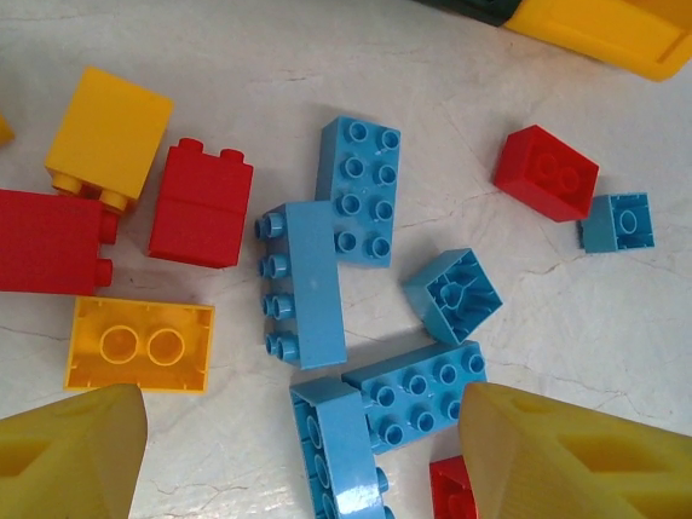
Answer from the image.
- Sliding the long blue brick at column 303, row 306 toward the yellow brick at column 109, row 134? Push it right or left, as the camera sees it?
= left
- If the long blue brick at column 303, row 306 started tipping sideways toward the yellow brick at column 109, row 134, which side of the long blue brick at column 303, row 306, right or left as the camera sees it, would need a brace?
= left
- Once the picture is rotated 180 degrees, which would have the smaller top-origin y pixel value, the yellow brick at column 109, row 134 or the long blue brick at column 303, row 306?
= the long blue brick
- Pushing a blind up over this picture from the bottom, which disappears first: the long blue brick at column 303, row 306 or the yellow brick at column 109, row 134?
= the long blue brick
